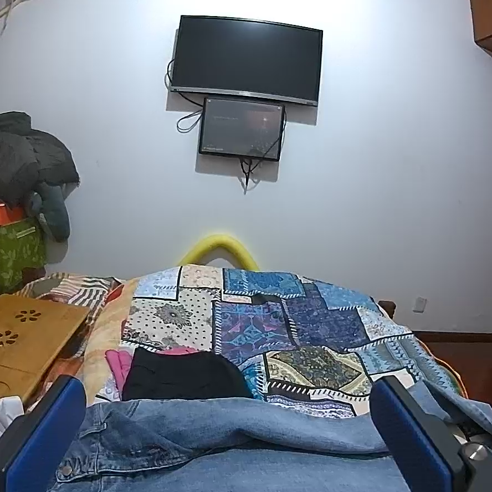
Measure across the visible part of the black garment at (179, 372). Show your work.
True span ≈ 21.7 cm
Endpoints: (128, 373), (240, 372)
Span in pixels = sqrt((240 - 128)^2 + (373 - 372)^2) = 112 px
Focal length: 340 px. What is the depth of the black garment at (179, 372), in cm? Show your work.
Distance from the camera = focal length * true span / span in pixels = 340 * 21.7 / 112 = 65.9 cm
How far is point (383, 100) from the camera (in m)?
1.532
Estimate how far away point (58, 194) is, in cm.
159.6
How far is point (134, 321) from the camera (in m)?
0.829
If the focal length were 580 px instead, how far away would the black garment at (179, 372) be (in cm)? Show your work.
Distance from the camera = focal length * true span / span in pixels = 580 * 21.7 / 112 = 112.4 cm
